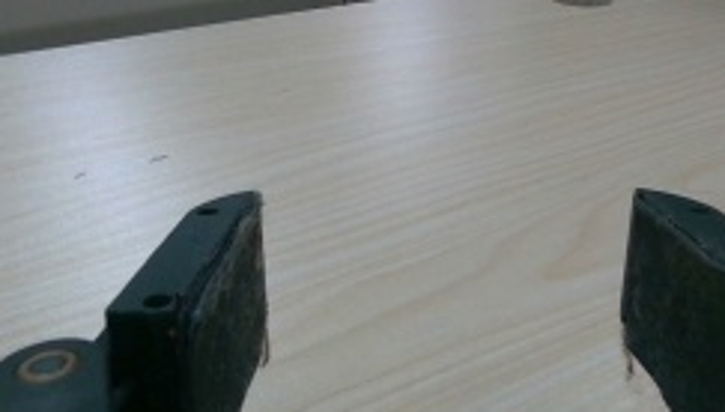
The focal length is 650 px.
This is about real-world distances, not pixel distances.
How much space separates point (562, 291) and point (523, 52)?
0.240 meters

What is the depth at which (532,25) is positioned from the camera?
0.451 meters

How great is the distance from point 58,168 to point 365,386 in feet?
0.599

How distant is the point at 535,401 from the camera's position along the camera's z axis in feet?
0.546

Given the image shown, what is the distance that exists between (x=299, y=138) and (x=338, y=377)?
15.0cm

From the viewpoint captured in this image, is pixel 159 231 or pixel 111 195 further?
pixel 111 195

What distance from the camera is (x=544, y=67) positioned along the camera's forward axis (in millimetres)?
379

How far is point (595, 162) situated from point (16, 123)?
0.906 feet

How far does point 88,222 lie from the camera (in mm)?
246

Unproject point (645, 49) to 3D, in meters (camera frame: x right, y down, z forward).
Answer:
(0.182, -0.101, 0.404)

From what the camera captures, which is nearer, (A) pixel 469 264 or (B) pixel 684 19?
(A) pixel 469 264

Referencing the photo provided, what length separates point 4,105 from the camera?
0.345 m

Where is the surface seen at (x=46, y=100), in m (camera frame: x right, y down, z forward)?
(-0.169, -0.057, 0.352)

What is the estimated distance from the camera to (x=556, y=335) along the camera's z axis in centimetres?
18.7

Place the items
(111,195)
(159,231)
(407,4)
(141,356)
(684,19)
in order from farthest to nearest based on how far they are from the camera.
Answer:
(407,4) > (684,19) > (111,195) > (159,231) > (141,356)

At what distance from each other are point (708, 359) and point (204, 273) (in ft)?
0.207

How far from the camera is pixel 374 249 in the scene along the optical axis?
0.226 metres

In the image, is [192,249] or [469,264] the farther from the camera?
[469,264]

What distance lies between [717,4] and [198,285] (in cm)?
54.4

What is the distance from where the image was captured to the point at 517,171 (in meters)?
0.270

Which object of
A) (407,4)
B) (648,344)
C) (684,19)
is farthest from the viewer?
(407,4)

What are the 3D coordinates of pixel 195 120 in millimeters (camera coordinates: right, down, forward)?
(-82, -42, 322)

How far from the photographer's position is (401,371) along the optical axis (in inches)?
6.97
